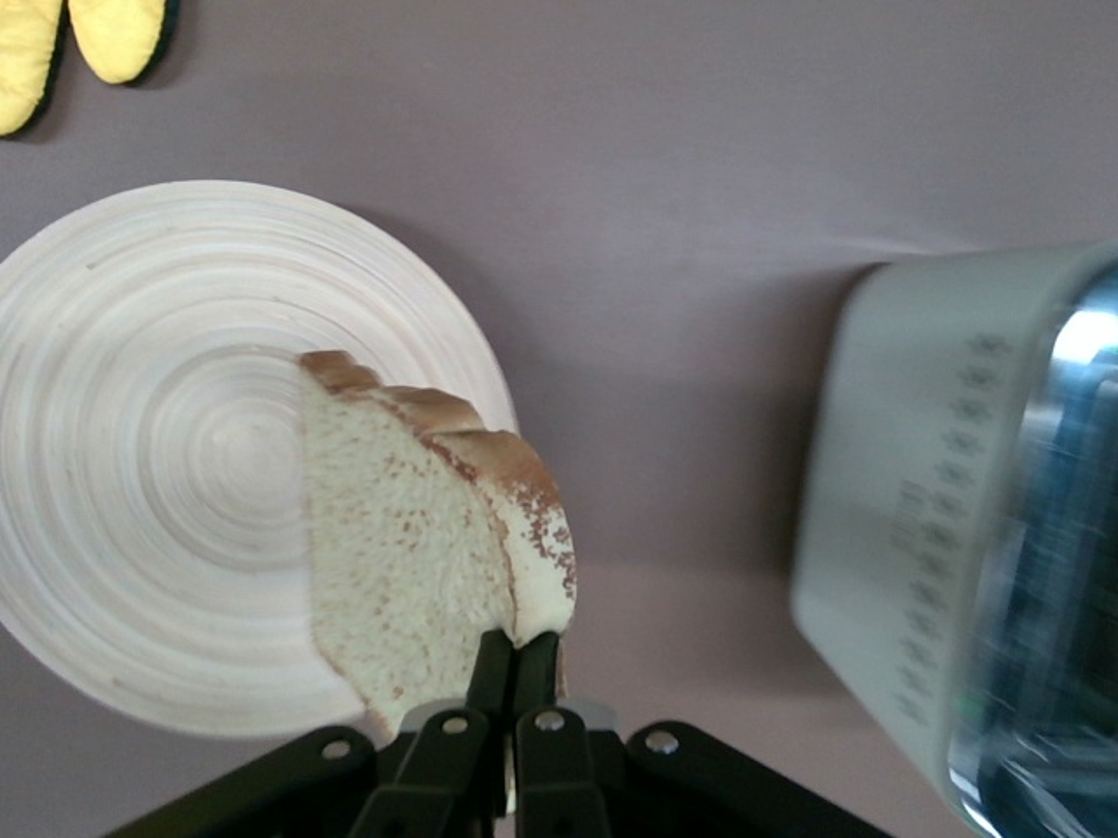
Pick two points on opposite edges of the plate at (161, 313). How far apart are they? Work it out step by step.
Actual size ≈ 30.6 cm
Edges: (257, 185), (257, 735)
Apparent size = 735 − 185 = 550 px
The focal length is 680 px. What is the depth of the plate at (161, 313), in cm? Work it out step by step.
Distance = focal length × actual size ÷ apparent size = 680 × 30.6 ÷ 550 = 37.8 cm
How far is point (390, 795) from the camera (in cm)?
9.2
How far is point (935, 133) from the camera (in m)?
0.386
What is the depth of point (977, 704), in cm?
25.5
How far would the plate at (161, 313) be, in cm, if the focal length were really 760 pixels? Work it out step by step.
Distance = focal length × actual size ÷ apparent size = 760 × 30.6 ÷ 550 = 42.3 cm
